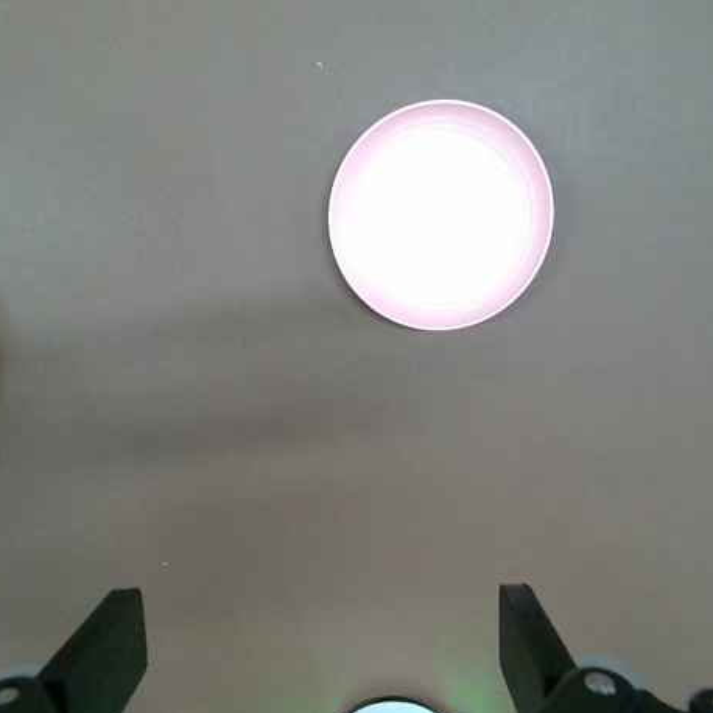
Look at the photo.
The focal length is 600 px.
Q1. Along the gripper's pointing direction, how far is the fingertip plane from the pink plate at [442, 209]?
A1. Approximately 39.4 cm.

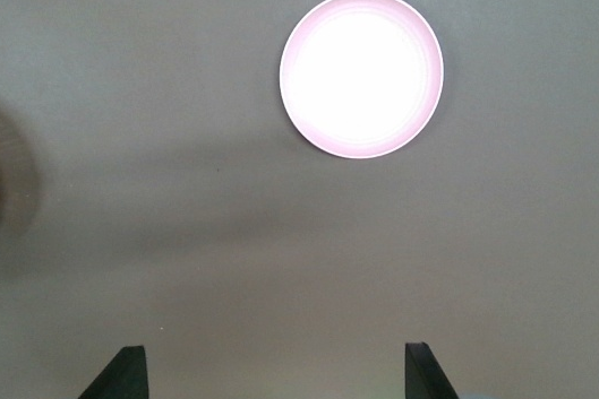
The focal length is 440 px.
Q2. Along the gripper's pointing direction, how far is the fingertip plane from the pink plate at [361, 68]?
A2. Approximately 39.3 cm.

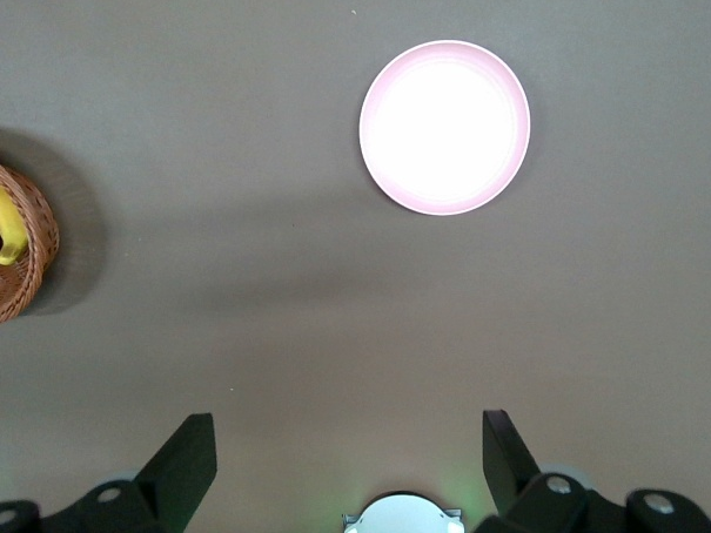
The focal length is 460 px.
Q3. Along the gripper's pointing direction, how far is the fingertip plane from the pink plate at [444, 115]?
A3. Approximately 39.0 cm.

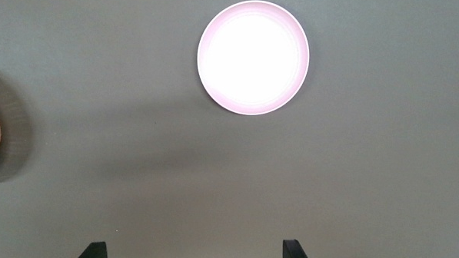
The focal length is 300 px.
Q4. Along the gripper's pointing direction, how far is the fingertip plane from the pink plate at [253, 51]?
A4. Approximately 38.8 cm.

